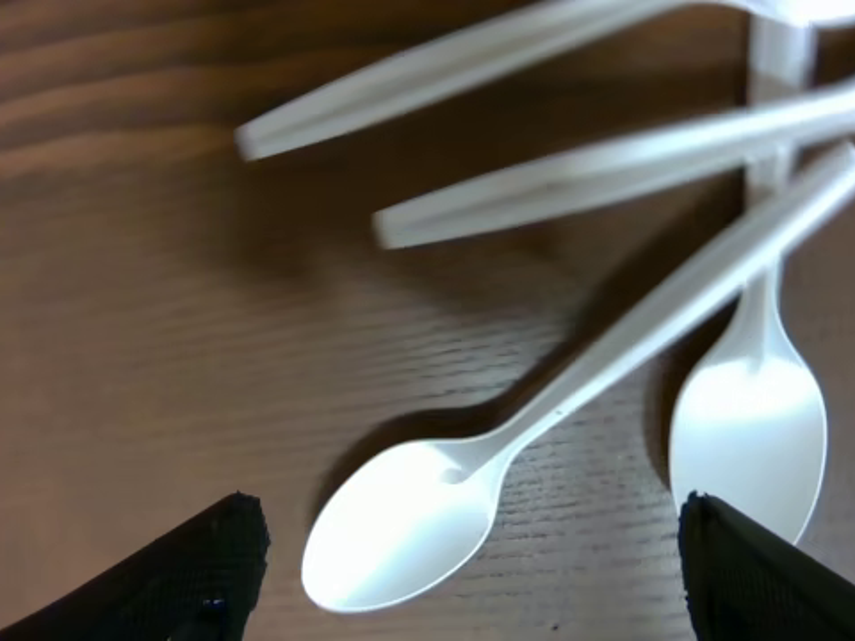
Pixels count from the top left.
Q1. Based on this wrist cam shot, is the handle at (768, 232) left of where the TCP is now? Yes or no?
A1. No

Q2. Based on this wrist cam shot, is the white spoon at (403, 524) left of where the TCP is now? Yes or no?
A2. Yes

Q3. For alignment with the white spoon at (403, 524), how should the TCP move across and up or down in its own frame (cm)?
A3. 1.5 left, then 4.2 down

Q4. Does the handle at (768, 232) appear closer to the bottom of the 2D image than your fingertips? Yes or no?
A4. No

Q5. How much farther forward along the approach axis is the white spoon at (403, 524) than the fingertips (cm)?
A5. 4.2

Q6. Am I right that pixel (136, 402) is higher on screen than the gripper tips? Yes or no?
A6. Yes

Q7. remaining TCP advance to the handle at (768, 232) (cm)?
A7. 4.9

